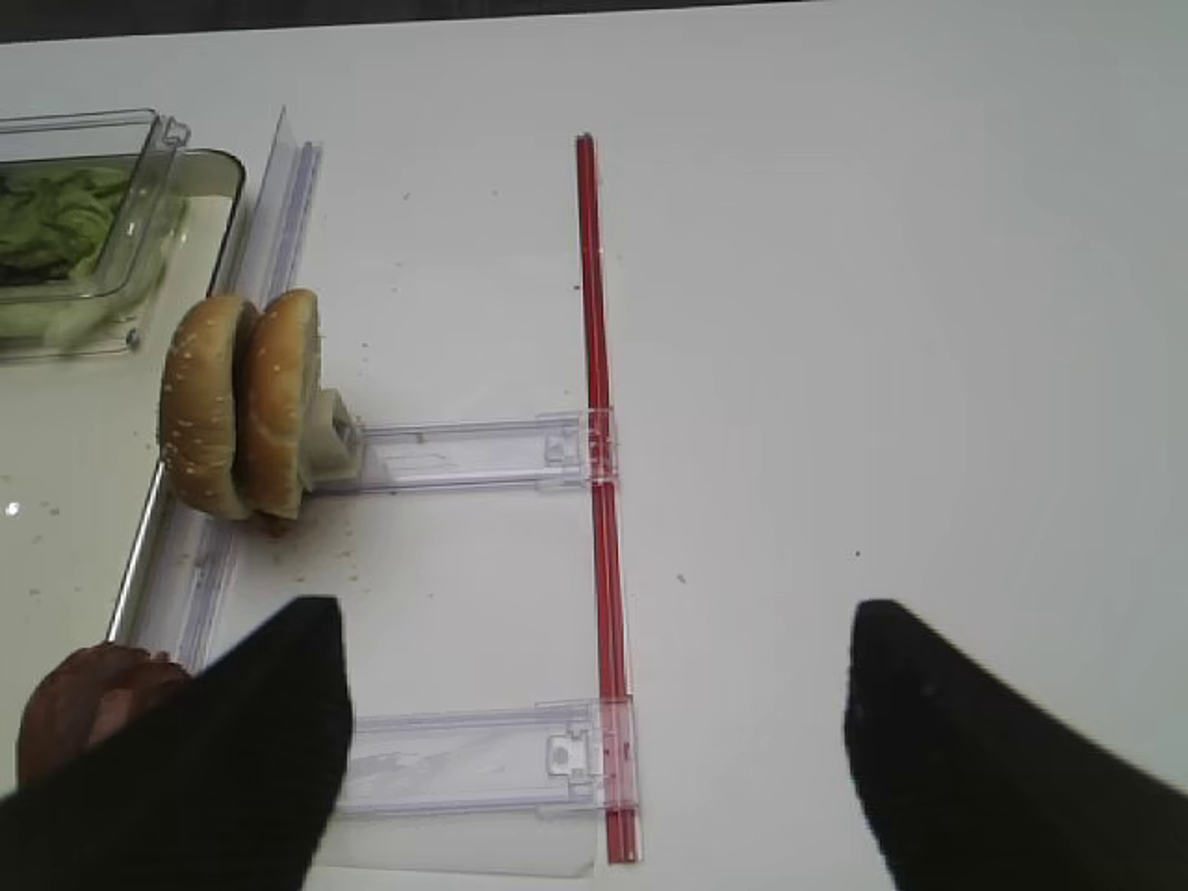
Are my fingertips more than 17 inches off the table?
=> No
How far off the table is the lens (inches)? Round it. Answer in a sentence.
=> It's 13 inches up.
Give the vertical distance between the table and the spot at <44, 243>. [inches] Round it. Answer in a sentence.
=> It's 1 inch up.
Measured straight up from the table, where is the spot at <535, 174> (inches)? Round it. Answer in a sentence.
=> Its height is 0 inches.
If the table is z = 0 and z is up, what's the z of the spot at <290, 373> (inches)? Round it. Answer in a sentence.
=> Its height is 3 inches.
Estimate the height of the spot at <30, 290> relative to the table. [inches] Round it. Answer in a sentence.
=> Its height is 1 inch.
